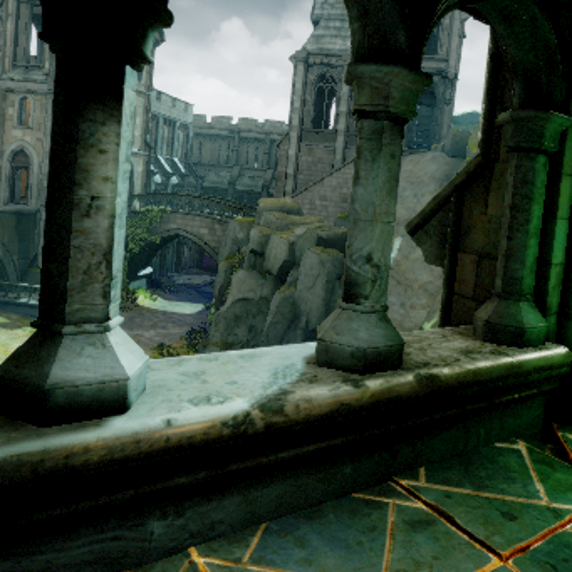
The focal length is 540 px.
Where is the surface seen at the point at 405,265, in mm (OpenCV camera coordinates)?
(5684, -1044, 24812)

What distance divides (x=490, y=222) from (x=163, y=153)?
1941 inches

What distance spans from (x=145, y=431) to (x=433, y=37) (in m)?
45.8

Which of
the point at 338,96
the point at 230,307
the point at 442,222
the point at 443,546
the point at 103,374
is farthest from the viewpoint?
the point at 338,96

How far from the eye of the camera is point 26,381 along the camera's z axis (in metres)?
1.98

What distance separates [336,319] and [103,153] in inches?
54.6

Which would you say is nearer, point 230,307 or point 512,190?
point 512,190

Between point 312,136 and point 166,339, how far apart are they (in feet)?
56.5

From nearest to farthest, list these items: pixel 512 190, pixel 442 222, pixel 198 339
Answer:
1. pixel 512 190
2. pixel 442 222
3. pixel 198 339

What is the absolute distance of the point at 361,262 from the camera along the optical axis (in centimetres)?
272

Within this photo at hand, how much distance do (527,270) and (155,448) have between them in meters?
2.56

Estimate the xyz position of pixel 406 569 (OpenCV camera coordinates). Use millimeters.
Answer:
(510, 1143, 2309)

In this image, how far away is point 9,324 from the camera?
30734 millimetres

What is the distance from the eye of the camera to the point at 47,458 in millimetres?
1872

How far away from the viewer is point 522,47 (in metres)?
3.07

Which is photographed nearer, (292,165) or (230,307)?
(230,307)

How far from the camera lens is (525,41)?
305cm

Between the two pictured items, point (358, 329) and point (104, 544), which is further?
point (358, 329)

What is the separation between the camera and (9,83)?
34887 millimetres

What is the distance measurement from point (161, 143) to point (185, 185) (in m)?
4.52

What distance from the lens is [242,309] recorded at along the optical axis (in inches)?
1057

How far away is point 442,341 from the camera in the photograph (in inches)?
135

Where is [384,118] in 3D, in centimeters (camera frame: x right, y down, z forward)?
(50, -84, 255)
